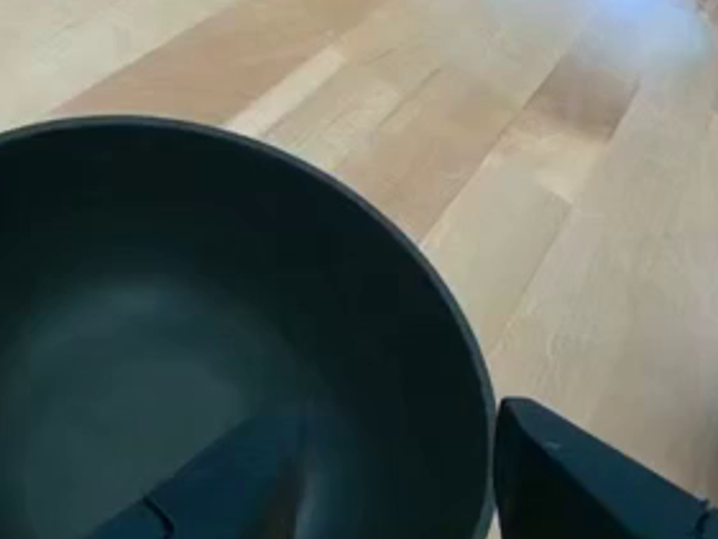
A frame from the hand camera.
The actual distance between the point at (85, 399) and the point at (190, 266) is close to 2 inches.
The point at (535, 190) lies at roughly 16 inches from the camera.
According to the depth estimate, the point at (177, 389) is 9 inches from the camera.
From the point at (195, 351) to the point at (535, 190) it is 9 inches.
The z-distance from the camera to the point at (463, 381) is 9 inches.
